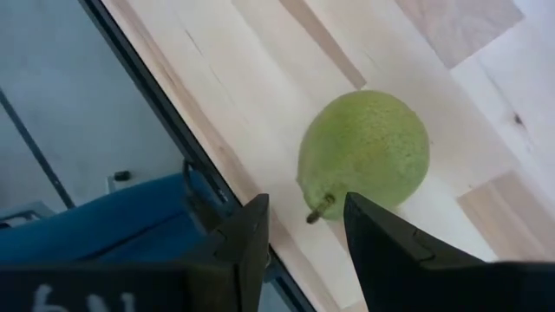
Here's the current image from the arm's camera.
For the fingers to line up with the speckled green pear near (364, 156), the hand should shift 0.03 m to the right.
